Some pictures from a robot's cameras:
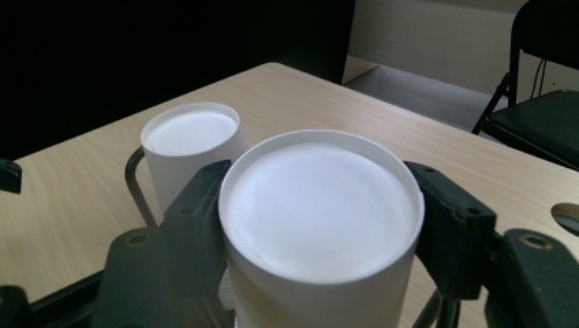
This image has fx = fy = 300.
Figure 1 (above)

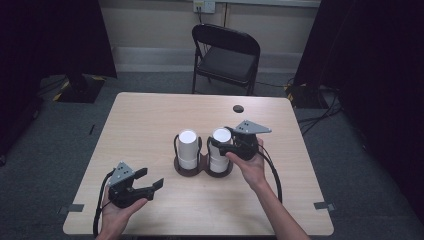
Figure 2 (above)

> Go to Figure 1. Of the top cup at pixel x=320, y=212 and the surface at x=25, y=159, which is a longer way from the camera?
surface at x=25, y=159
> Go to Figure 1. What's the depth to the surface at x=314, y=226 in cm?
7.8
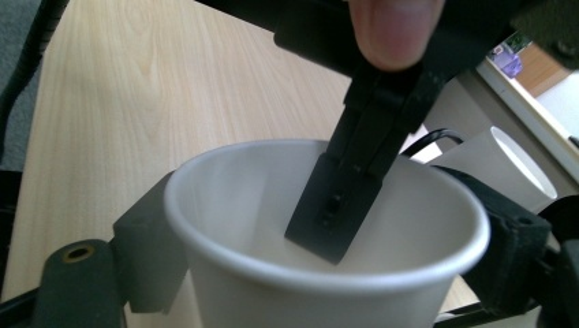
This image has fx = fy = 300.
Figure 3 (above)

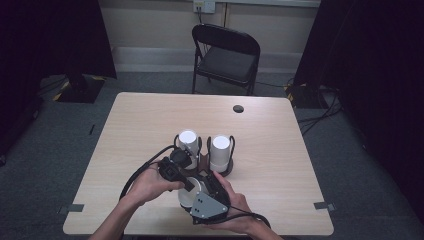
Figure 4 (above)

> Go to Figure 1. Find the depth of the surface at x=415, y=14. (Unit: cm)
136.9
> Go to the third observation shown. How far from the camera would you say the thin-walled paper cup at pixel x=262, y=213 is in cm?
10.0
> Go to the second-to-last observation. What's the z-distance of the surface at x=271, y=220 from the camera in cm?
10.2
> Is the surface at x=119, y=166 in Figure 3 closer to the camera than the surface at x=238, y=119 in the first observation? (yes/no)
no
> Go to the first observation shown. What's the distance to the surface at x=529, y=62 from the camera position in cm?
114.3
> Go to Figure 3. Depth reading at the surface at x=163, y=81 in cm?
27.2
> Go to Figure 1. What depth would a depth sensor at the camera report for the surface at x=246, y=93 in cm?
52.8
